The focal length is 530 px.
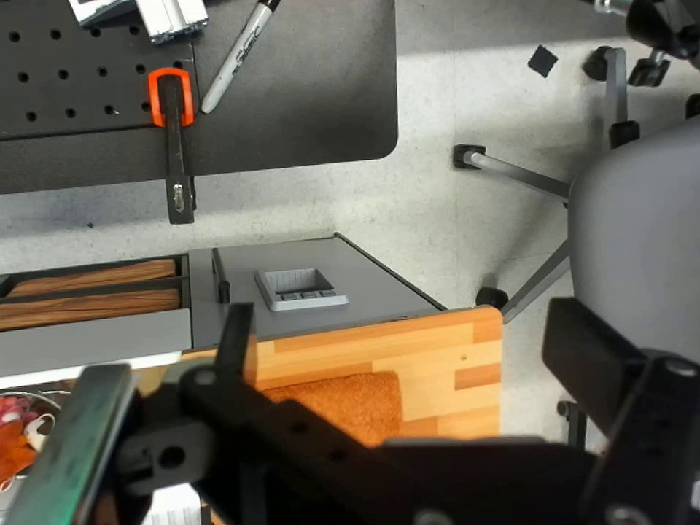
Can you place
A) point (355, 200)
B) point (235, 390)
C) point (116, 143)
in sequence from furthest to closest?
point (355, 200), point (116, 143), point (235, 390)

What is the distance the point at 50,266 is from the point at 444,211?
2.845 ft

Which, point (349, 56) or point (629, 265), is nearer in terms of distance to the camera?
point (349, 56)

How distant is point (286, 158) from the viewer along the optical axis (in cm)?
42.3

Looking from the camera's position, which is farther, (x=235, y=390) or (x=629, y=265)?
(x=629, y=265)

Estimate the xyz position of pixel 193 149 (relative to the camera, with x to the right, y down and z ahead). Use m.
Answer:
(-0.121, -0.087, 0.404)

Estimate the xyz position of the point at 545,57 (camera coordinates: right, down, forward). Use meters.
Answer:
(0.439, -0.462, 1.238)

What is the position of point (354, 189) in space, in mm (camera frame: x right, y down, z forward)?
(9, -164, 1197)

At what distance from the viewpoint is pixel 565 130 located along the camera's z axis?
1.303 metres

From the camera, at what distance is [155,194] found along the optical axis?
1076 mm

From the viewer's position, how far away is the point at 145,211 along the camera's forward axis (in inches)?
42.47

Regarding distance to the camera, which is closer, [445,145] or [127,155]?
[127,155]

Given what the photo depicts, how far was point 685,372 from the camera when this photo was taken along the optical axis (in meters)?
0.115

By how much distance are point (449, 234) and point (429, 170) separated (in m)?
0.162

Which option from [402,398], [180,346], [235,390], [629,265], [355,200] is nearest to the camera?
[235,390]

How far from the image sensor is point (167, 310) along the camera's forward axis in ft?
2.532

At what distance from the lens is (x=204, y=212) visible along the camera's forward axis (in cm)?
111.4

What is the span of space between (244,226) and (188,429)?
1067 mm

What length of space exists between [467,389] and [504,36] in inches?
33.44

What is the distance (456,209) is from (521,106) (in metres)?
0.275

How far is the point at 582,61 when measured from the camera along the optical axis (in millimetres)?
1266

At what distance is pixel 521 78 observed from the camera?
123.7cm

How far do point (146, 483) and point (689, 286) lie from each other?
88.2 centimetres
